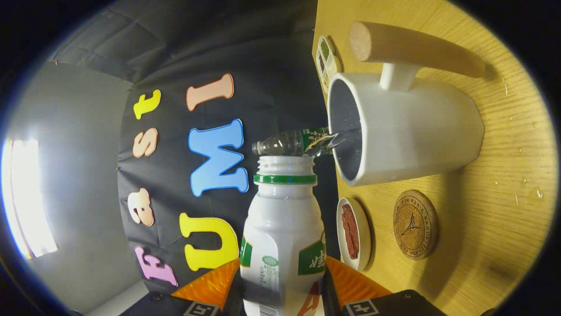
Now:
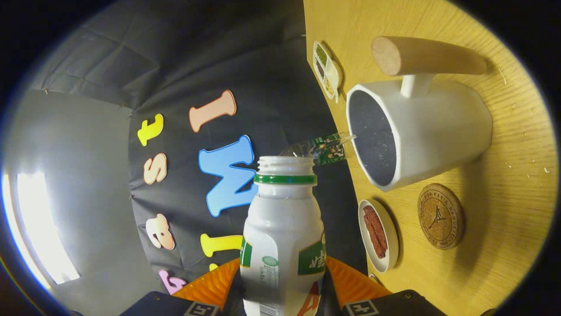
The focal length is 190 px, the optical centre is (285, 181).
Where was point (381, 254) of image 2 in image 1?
[354, 255]
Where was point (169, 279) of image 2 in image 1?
[144, 256]
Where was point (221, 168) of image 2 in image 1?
[209, 148]
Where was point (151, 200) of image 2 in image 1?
[136, 173]
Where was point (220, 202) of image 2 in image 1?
[203, 182]
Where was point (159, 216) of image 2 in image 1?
[142, 191]
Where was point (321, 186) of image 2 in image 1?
hidden
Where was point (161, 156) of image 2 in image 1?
[153, 131]
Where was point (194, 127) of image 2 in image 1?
[189, 106]
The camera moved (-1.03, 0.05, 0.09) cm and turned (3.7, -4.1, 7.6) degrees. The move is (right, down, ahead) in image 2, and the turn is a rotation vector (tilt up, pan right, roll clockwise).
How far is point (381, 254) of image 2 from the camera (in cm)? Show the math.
In image 1: (354, 255)
Lens distortion: too large to triangulate
Depth ≈ 29.5 cm
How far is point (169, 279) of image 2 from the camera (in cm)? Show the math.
In image 1: (144, 256)
Lens distortion: too large to triangulate
Depth ≈ 92.0 cm
